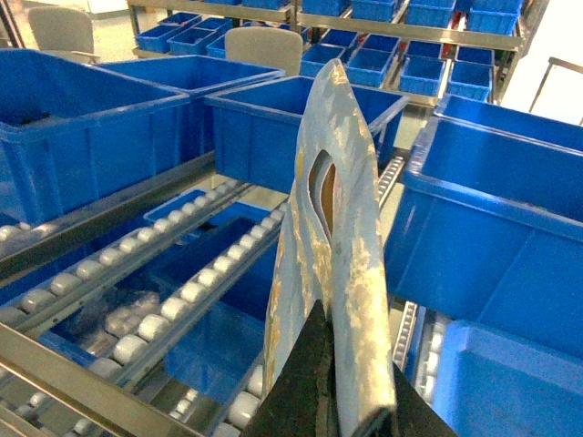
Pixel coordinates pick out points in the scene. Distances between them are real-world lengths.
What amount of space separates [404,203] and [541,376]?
0.830 ft

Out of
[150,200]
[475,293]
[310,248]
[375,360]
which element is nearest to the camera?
[375,360]

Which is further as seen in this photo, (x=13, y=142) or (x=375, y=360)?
(x=13, y=142)

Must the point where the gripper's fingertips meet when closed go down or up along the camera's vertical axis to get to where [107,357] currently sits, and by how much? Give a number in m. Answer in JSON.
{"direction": "down", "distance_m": 0.116}

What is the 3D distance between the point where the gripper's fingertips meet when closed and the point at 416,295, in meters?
0.396

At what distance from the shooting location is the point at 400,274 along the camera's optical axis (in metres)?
0.459

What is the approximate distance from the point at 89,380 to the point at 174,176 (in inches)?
18.17

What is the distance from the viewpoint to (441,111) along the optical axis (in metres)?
0.722

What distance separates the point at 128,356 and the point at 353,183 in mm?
392

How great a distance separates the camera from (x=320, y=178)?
0.117 metres

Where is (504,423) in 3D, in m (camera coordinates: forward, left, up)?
(0.362, -0.205, -0.196)

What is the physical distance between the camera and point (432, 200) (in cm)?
39.5

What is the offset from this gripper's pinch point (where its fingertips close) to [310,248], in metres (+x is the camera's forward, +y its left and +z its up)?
(0.017, 0.005, 0.016)

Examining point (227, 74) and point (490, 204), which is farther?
point (227, 74)

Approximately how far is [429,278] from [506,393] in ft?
0.477

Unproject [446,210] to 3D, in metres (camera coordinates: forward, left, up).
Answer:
(0.394, -0.160, 0.019)

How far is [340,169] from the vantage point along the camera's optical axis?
3.57 inches

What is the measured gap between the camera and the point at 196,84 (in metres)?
1.090

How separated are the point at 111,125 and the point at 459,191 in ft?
1.710

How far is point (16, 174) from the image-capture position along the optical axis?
0.498 meters

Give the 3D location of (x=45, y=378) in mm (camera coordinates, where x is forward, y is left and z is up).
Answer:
(355, 250, -148)

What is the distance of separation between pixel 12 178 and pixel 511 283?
65.5cm

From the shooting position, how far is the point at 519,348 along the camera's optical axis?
16.65 inches

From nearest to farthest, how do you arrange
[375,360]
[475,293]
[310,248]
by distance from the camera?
[375,360] → [310,248] → [475,293]

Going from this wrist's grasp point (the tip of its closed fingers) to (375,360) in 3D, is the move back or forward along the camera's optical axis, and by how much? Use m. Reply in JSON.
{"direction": "back", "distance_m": 0.037}

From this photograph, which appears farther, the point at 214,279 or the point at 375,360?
the point at 214,279

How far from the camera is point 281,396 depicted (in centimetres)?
6.5
